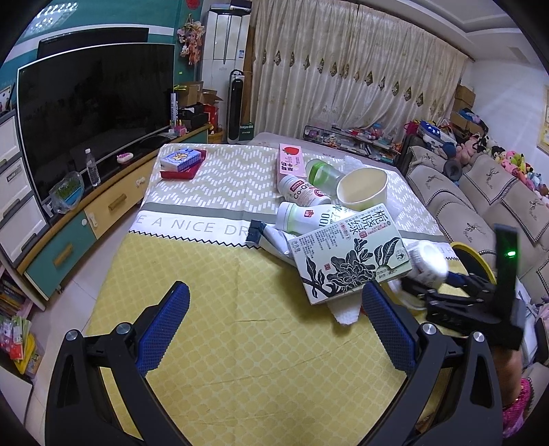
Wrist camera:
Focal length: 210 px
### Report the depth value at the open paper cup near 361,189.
approximately 28.2 centimetres

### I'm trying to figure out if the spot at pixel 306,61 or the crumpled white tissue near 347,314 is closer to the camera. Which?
the crumpled white tissue near 347,314

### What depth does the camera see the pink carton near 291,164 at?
approximately 39.4 centimetres

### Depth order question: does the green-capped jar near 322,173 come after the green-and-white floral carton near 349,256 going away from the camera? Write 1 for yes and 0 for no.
1

